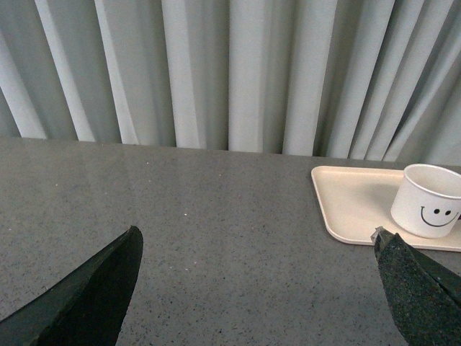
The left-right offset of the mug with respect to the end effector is 270 millimetres to the right.
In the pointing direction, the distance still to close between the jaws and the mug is 250 millimetres.
